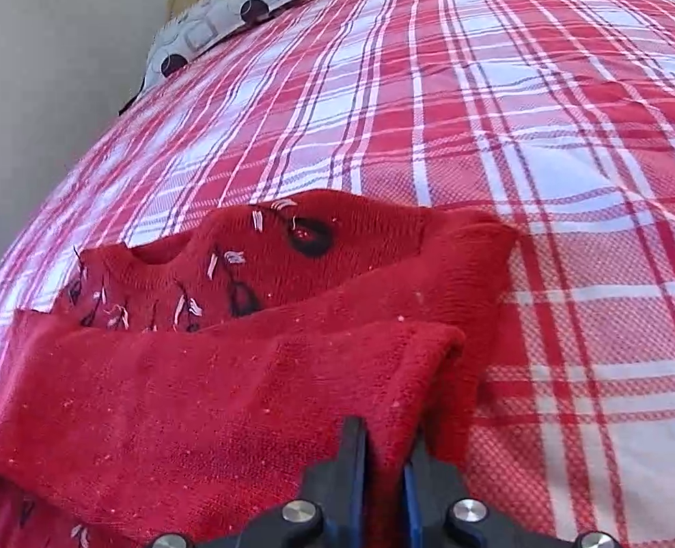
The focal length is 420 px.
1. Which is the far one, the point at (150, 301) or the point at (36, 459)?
the point at (150, 301)
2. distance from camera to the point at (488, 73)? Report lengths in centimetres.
31.6cm
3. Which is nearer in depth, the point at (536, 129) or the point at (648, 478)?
the point at (648, 478)
